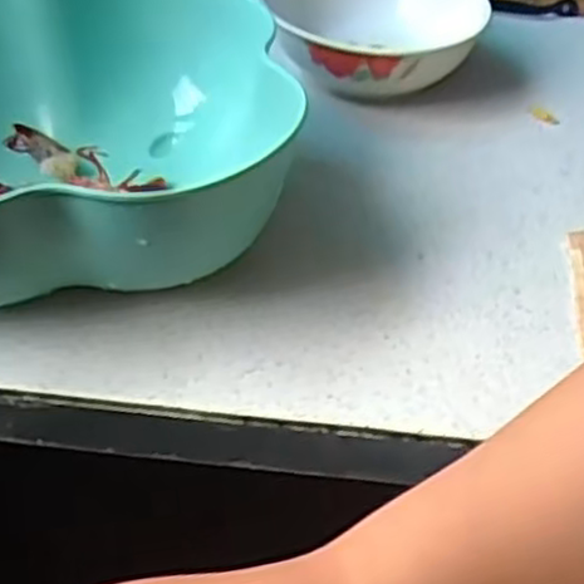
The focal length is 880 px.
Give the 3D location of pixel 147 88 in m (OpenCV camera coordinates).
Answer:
(-0.087, -0.124, 0.550)

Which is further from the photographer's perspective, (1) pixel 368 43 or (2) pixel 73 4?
(1) pixel 368 43

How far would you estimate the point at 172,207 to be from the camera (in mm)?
377

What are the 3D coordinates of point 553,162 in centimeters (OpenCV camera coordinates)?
(17.3, -8.6, 56.6)

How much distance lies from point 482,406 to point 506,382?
0.066 ft

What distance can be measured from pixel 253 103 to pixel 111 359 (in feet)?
0.52

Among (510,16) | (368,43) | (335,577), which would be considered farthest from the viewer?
(510,16)

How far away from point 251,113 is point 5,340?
0.563 ft

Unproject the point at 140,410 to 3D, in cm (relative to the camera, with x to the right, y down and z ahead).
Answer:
(-6.8, 5.4, 41.4)

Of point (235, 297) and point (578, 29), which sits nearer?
point (235, 297)

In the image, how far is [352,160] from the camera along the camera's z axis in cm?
56.0

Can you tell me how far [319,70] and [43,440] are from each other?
32.9cm

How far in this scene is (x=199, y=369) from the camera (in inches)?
16.87

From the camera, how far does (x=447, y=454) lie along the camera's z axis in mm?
395

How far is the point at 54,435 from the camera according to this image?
15.84 inches

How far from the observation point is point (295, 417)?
1.332 feet

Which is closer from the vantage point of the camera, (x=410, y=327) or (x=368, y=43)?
(x=410, y=327)

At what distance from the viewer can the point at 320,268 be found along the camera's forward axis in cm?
48.2

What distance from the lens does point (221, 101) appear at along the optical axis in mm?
520

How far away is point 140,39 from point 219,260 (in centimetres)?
18.8

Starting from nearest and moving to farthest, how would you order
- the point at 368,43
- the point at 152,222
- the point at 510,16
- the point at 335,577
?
the point at 335,577, the point at 152,222, the point at 368,43, the point at 510,16

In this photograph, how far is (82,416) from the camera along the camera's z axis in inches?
16.27

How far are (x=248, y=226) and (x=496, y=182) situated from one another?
198mm
